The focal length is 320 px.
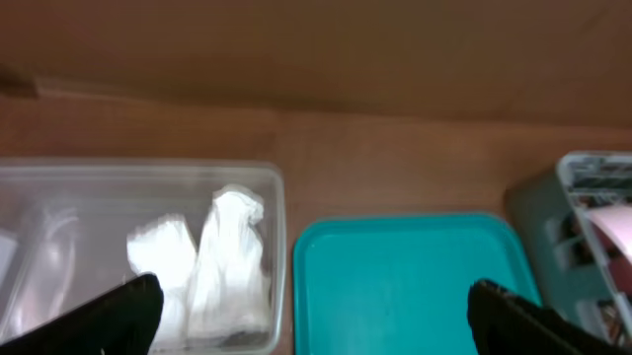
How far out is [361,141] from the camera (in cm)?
49.9

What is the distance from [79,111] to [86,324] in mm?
539

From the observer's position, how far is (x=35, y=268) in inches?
14.57

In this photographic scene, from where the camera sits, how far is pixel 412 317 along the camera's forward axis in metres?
0.39

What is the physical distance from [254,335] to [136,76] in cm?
39.8

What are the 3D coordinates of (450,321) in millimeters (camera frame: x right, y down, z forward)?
(162, 174, 386)

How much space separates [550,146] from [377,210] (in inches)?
12.95

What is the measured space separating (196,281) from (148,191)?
124 mm

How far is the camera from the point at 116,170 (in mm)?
335

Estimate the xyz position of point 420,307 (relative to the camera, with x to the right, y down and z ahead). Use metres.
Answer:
(0.127, 0.158, 0.392)

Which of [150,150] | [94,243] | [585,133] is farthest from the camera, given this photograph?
[585,133]

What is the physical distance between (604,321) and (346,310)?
272 millimetres

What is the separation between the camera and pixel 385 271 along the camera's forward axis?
1.341 ft

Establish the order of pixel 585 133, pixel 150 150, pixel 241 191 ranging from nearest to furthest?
pixel 241 191, pixel 150 150, pixel 585 133

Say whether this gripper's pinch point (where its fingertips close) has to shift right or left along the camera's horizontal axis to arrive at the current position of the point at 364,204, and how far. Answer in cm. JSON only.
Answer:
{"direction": "right", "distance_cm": 6.8}

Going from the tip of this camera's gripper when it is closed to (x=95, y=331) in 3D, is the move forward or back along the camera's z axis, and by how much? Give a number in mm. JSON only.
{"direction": "back", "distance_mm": 28}

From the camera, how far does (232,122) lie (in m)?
0.49

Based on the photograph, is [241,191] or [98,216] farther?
[98,216]

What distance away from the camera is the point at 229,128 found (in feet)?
1.60

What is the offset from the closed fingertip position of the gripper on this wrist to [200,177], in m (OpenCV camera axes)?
(-0.123, -0.036, 0.247)

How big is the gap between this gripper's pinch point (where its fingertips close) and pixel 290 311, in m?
0.31

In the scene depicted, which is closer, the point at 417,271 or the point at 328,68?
the point at 417,271

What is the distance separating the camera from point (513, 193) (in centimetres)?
46.4

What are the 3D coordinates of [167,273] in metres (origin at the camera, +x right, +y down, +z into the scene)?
(-0.171, 0.108, 0.364)

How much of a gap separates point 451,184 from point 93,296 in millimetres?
488

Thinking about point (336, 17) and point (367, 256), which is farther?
point (367, 256)

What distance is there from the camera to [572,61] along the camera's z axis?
16.75 inches
